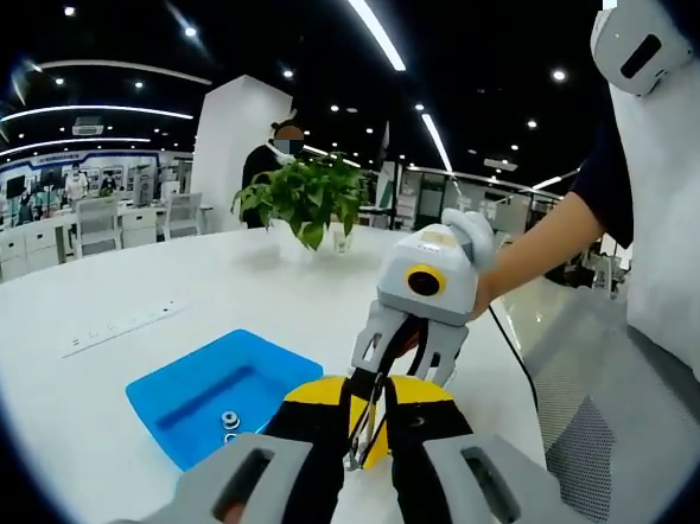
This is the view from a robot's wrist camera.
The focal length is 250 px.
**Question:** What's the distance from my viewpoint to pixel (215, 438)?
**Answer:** 16.2 cm.

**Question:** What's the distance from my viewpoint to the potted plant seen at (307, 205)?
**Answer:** 65.1 cm.

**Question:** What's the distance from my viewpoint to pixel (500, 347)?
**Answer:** 36.4 cm.

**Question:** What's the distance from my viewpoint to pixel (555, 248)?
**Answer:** 20.9 cm.

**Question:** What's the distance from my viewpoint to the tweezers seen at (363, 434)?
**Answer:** 13.8 cm.

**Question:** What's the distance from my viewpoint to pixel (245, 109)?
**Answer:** 264.7 cm.

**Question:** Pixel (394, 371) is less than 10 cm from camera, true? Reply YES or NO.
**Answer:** NO.

